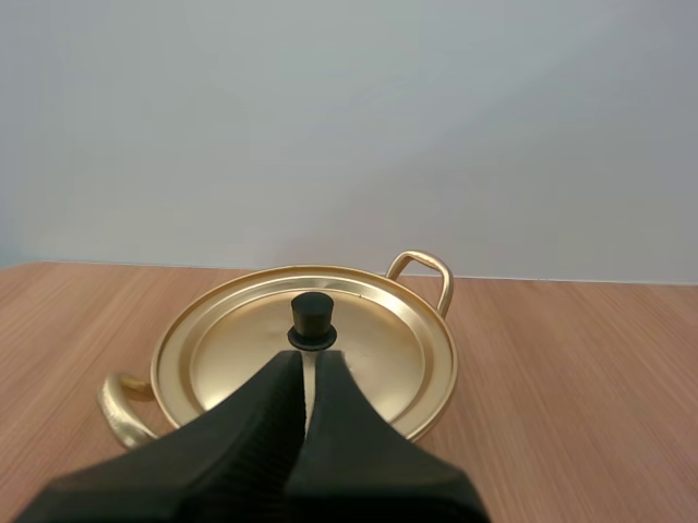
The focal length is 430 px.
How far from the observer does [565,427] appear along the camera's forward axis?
0.284 m

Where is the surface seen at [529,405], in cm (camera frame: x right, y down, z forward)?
(12.3, 10.4, 30.0)

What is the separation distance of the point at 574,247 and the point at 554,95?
0.160 meters

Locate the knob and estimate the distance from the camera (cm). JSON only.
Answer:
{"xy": [313, 318], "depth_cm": 22.5}

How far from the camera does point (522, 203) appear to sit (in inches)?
16.14

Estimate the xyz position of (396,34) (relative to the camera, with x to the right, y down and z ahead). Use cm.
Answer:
(3.1, -17.8, 33.2)

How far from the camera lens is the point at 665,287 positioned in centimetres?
45.4

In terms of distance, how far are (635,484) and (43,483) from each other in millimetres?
340

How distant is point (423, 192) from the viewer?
402 mm

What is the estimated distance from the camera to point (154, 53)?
0.337 metres

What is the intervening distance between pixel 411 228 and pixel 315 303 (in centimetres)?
21.2

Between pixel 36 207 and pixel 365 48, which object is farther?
pixel 36 207

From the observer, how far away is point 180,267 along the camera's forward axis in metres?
0.441

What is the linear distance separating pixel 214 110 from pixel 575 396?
1.203 ft

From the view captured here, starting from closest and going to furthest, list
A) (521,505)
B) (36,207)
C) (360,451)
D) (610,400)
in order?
(360,451), (521,505), (610,400), (36,207)

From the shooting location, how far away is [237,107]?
0.360 meters

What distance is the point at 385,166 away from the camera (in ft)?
1.275

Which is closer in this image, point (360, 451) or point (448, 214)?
point (360, 451)
